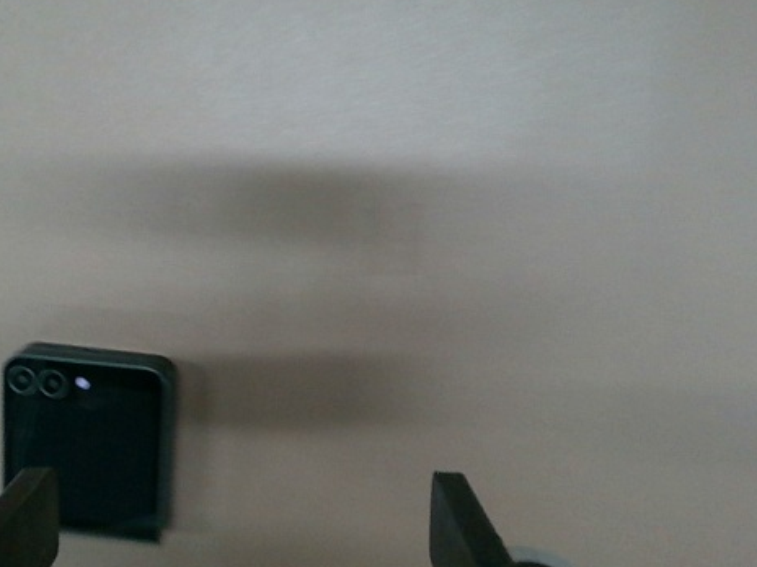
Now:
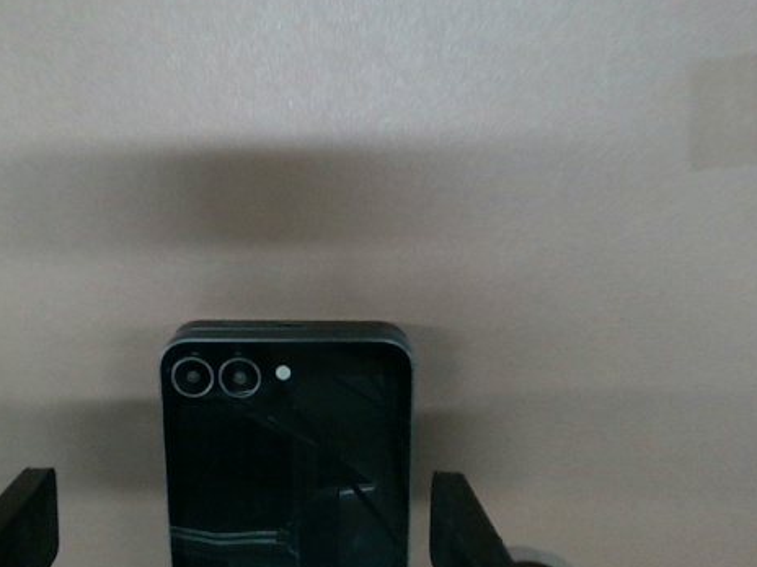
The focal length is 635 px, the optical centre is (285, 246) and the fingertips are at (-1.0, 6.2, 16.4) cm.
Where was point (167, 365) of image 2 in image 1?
[6, 370]
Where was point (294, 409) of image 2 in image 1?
[83, 408]
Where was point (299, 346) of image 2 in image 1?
[88, 366]
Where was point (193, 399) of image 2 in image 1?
[20, 394]
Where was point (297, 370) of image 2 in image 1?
[92, 382]
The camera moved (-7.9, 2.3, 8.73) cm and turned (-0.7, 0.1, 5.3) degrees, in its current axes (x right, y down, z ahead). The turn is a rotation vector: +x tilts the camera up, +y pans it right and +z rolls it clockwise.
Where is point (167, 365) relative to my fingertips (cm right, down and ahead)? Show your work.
Same point in image 1: (6, 370)
Lens distortion: small
Corrected for the turn = (6, 370) rotated by (0.7, -0.1, -5.3) degrees = (18, 387)
Shift in x = 18 - 167 = -149 px
Pixels from centre = 18 - 285 = -267 px
Depth = (focal length * move right - pixels from centre * move ahead) / shift = (635 * (-7.9) - (-267) * 8.73) / (-149) = (-5016.5 - (-2330.91)) / (-149) = -2685.59 / (-149) = 18.0 cm
Right of the camera = (x - centre x) * depth / focal length = (167 - 285) * 18.0 / 635 = -3.3 cm
Down from the camera = (y - centre y) * depth / focal length = (365 - 246) * 18.0 / 635 = 3.4 cm
Offset = (right, down, depth) - fingertips = (-3.3, 3.4, 18.0) - (-1.0, 6.2, 16.4) = (-2.3, -2.8, 1.6) cm
Between the fingers? no
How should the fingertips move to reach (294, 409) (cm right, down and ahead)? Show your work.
Same point in image 1: (83, 408)
Lens distortion: small
Corrected for the turn = (83, 408) rotated by (0.7, -0.1, -5.3) degrees = (98, 418)
Shift in x = 98 - 294 = -196 px
Pixels from centre = 98 - 285 = -187 px
Depth = (focal length * move right - pixels from centre * move ahead) / shift = (635 * (-7.9) - (-187) * 8.73) / (-196) = (-5016.5 - (-1632.51)) / (-196) = -3383.99 / (-196) = 17.3 cm
Right of the camera = (x - centre x) * depth / focal length = (294 - 285) * 17.3 / 635 = 0.2 cm
Down from the camera = (y - centre y) * depth / focal length = (409 - 246) * 17.3 / 635 = 4.4 cm
Offset = (right, down, depth) - fingertips = (0.2, 4.4, 17.3) - (-1.0, 6.2, 16.4) = (1.2, -1.8, 0.9) cm
Between the fingers? maybe
